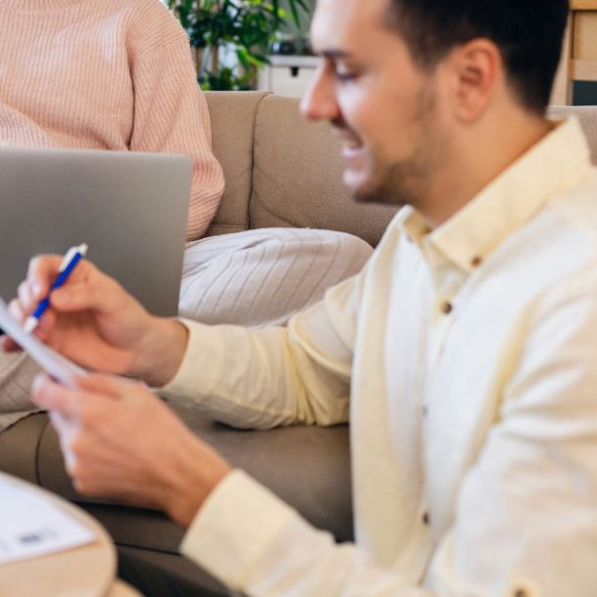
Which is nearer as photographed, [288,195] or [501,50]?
[501,50]

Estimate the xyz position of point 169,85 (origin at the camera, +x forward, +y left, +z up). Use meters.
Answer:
(2.05, 0.23, 0.38)

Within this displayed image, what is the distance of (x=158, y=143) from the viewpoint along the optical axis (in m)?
2.03

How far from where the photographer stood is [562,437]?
2.43 feet

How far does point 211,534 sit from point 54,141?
1.27m

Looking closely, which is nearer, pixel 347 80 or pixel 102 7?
pixel 347 80

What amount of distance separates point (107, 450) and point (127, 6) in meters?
1.41

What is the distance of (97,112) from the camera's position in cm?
198

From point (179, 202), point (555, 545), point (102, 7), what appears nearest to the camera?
point (555, 545)

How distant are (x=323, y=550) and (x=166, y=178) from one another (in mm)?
739

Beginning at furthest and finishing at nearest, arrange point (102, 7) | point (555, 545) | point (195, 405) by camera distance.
point (102, 7) > point (195, 405) > point (555, 545)

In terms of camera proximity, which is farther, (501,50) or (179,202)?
(179,202)

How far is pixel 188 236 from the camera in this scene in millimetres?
2074

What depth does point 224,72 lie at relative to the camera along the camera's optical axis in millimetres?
3888

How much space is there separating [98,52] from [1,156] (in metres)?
0.62

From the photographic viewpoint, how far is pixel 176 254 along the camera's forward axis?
1487 mm

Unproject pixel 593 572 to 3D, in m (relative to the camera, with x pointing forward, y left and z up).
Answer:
(0.73, -0.18, -0.17)

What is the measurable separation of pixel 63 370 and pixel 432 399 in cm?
28

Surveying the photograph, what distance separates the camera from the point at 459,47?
85 centimetres

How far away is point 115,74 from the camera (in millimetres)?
2009

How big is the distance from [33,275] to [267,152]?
1192mm

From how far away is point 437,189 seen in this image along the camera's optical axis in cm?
90

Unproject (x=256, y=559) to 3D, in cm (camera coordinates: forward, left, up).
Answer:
(80, 3, -17)
